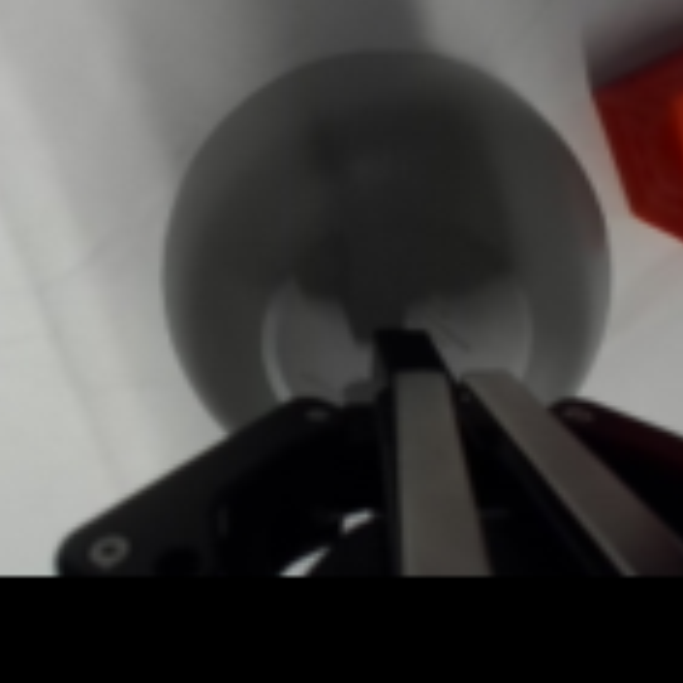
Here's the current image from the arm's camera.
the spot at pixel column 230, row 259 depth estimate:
17.6 cm
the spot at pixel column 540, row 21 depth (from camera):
20.1 cm
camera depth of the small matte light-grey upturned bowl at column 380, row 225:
16.6 cm
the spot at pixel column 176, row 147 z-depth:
21.2 cm
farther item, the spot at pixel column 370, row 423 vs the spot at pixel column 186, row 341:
the spot at pixel column 186, row 341
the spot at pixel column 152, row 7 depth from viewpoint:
19.1 cm
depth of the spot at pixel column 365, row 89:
17.7 cm
